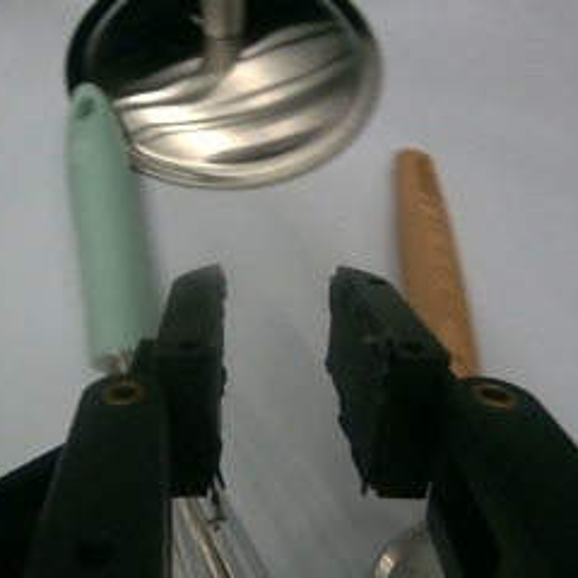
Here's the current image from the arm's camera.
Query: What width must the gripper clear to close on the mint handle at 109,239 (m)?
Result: 0.028 m wide.
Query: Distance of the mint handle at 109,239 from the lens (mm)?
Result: 190 mm.
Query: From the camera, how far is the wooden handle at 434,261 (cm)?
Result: Roughly 18.1 cm.
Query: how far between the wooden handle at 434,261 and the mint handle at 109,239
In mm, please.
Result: roughly 115 mm
